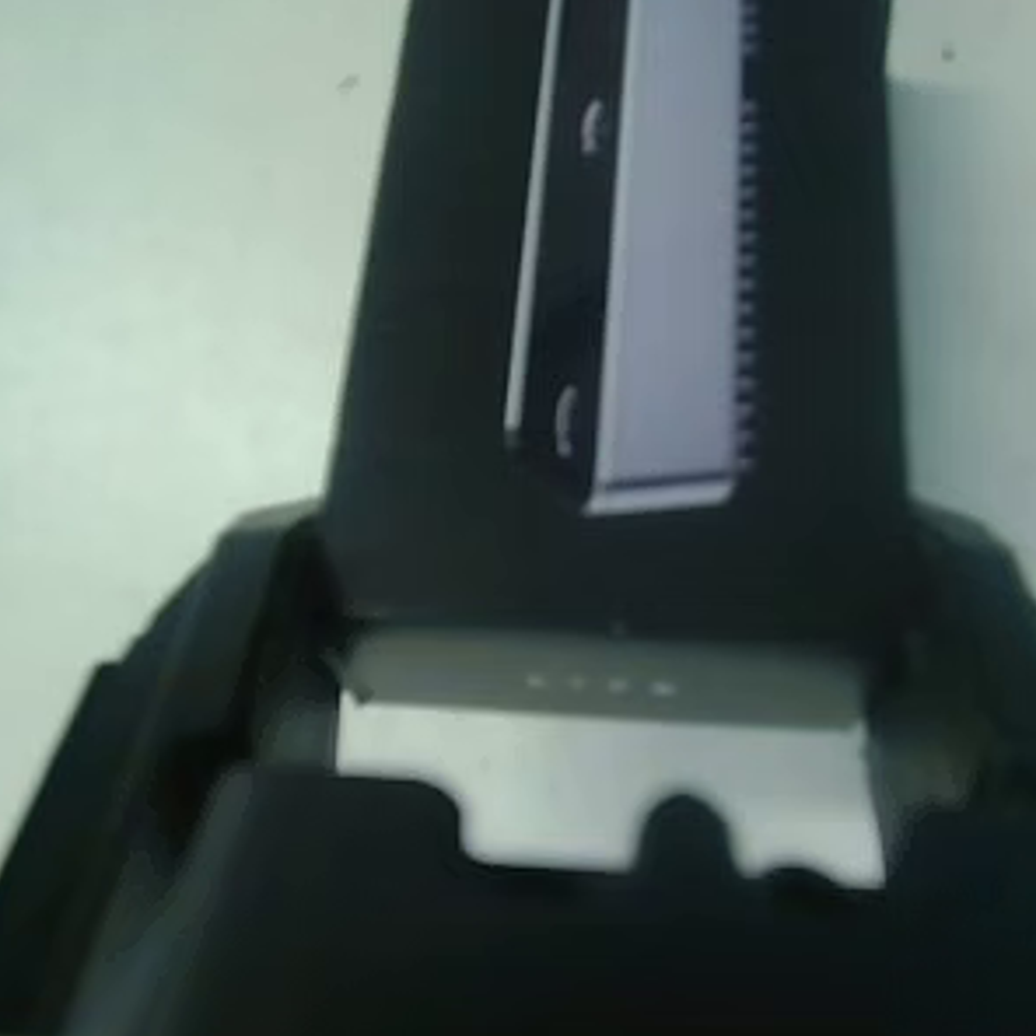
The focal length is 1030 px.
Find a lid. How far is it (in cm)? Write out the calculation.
Location: (631, 285)
Opposite edges: (375, 202), (892, 237)
Size in the image = √((892 − 375)² + (237 − 202)²) = 518 px
Real size ≈ 5.2 cm
Distance from the camera = focal length × real size ÷ size in the image = 1030 × 5.2 ÷ 518 = 10.3 cm
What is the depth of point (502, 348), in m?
0.100
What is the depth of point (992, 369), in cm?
16.8
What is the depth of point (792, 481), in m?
0.095
